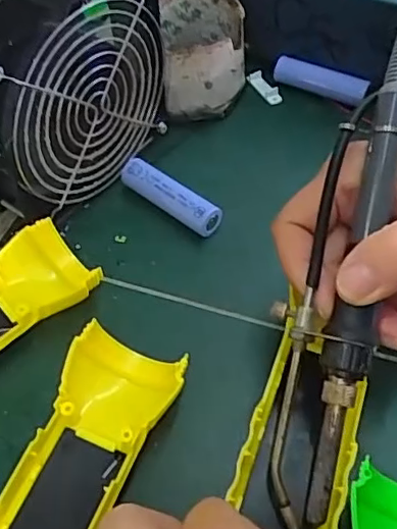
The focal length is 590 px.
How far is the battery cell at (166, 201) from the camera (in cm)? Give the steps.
Edge pixels: (124, 166), (218, 227)
Actual span ≈ 6.5 cm
Span in pixels = sqrt((218 - 124)^2 + (227 - 166)^2) = 112 px
Depth = focal length * actual span / span in pixels = 590 * 6.5 / 112 = 34.2 cm
